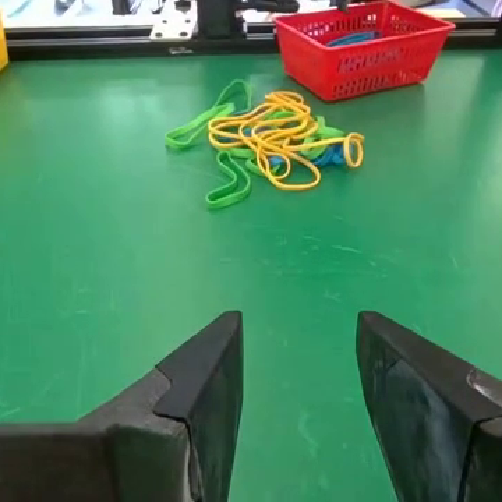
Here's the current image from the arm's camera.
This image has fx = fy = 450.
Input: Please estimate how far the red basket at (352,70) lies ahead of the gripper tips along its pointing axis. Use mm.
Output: 363 mm
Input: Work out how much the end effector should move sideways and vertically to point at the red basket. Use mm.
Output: 78 mm right, then 74 mm up
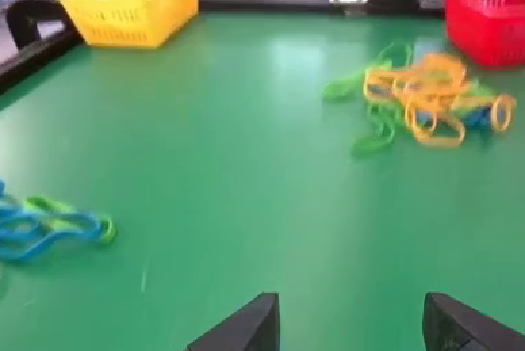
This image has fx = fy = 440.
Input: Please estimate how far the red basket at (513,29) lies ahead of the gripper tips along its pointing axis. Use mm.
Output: 343 mm
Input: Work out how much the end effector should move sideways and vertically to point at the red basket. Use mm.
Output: 173 mm right, then 100 mm up
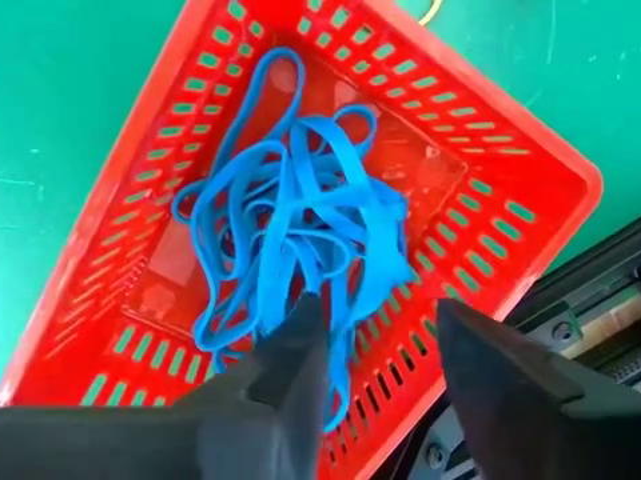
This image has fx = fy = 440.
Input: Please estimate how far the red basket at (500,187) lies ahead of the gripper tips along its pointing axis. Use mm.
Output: 52 mm
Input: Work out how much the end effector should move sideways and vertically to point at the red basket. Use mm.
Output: 41 mm right, then 21 mm up
